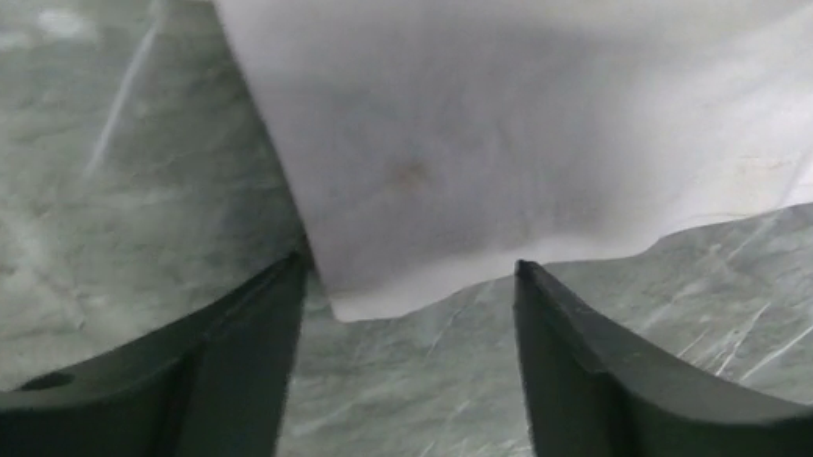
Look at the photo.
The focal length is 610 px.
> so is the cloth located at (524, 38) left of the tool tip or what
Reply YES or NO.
NO
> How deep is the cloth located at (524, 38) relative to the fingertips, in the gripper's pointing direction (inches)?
1.0
